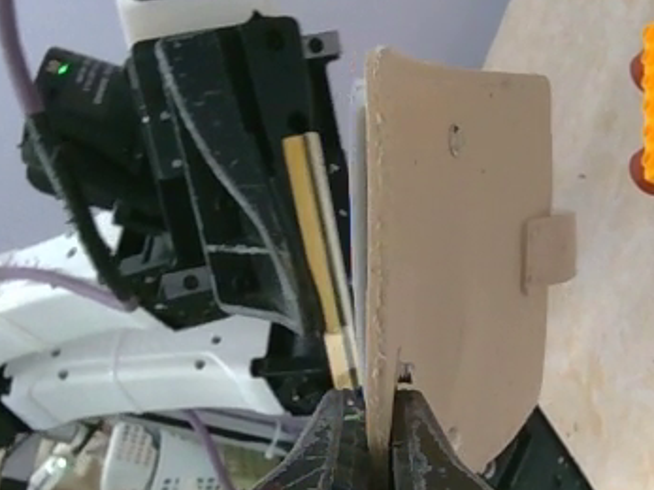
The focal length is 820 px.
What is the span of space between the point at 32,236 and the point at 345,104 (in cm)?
32.9

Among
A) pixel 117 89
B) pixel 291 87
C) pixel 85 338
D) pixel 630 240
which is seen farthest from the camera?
pixel 85 338

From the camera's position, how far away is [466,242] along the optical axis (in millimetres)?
177

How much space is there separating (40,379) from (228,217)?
0.315 metres

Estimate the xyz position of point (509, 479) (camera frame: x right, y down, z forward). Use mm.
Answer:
(115, 148, 498)

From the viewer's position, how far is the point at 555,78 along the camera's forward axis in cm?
60.1

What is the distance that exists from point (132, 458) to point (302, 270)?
3.318 feet

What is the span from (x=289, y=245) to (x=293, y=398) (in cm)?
29.2

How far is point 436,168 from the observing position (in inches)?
6.27

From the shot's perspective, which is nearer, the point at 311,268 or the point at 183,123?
the point at 311,268

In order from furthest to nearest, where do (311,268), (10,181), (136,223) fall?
(10,181) → (136,223) → (311,268)

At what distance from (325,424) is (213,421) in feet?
2.746

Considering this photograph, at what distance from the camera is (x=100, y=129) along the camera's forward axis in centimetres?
37.3

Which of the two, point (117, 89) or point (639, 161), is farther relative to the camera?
point (639, 161)

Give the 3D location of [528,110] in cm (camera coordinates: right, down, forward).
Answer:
(5.3, -3.5, 21.2)

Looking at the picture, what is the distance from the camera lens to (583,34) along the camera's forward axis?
579 mm

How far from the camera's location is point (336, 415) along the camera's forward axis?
4.78 inches

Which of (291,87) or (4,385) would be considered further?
(4,385)

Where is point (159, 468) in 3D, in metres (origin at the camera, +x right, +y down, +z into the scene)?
(-0.193, 0.261, 0.956)

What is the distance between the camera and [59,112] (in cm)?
36.9

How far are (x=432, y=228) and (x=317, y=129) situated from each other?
0.153 m

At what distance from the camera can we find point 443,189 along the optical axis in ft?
0.537

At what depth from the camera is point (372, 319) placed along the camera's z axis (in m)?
0.128
